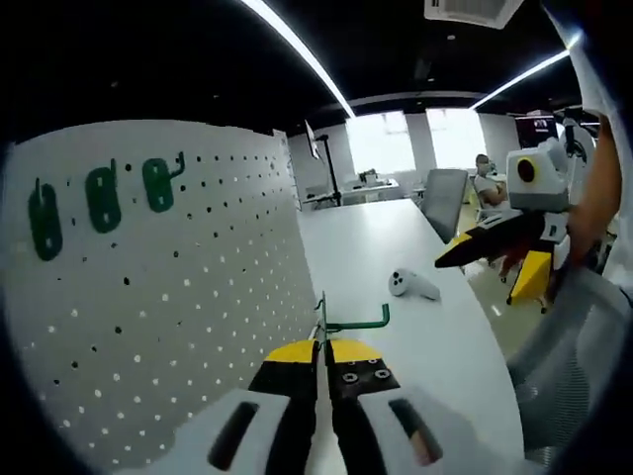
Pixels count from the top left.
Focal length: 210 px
1. How much farther off is the point at column 324, row 73 than the point at column 422, row 237? Give it in mm. No need to be exact. Answer in JSON.
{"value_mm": 1558}
2. How much farther off is the point at column 379, row 181 than the point at column 413, row 299? Give it in mm. No need to be exact. Answer in JSON.
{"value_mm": 3202}
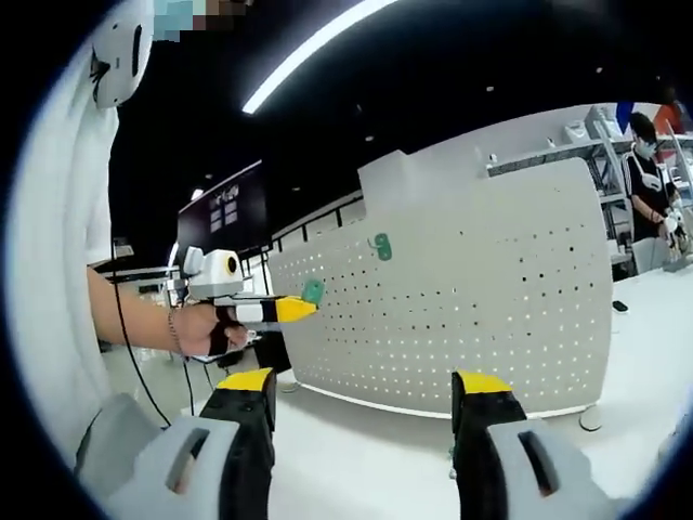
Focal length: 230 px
3. How much farther off is the point at column 425, row 189 than the point at column 525, row 320? Give it in mm. No need to be exact. Answer in JSON.
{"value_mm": 2525}
